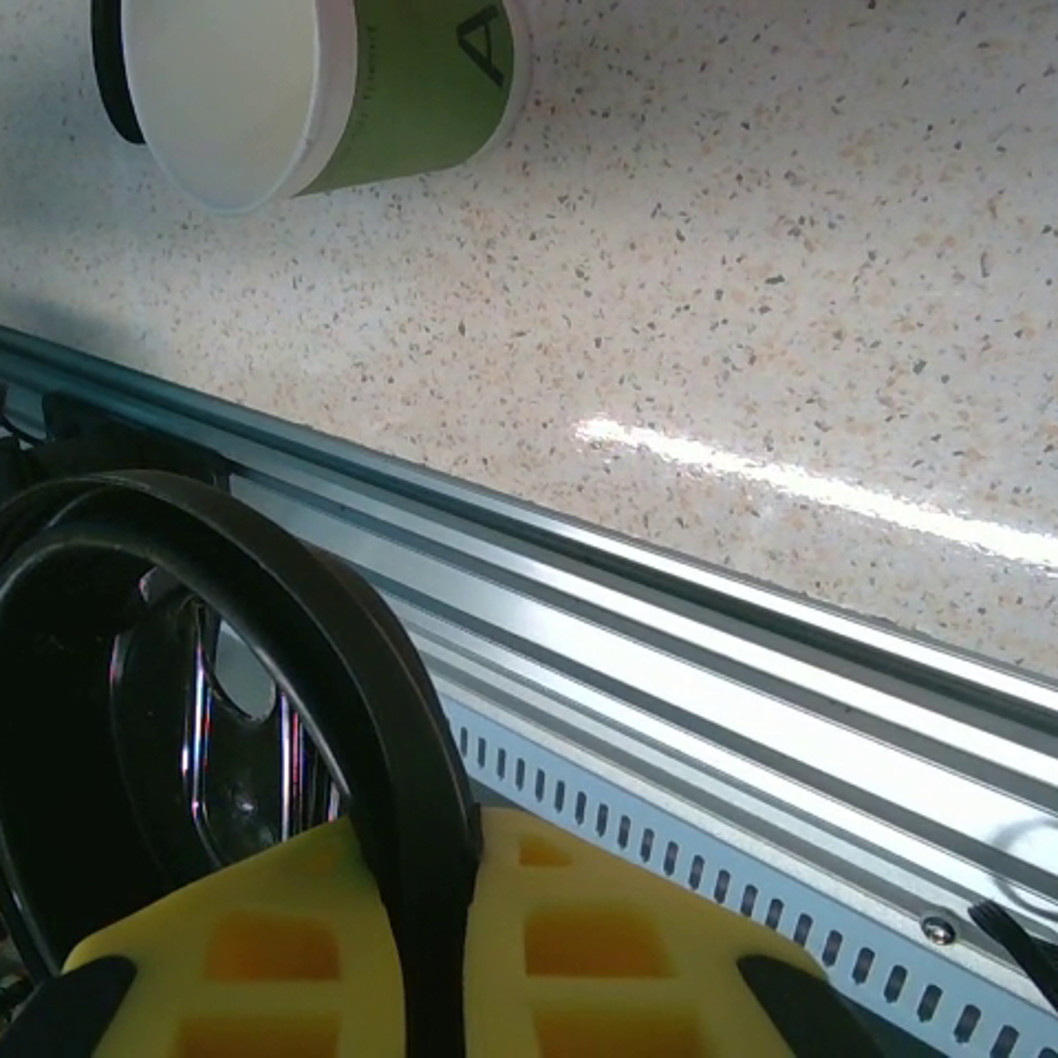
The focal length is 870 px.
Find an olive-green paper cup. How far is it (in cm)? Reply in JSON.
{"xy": [267, 100], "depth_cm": 22.6}
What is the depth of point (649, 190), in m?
0.28
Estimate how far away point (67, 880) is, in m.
0.13
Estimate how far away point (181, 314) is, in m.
0.47
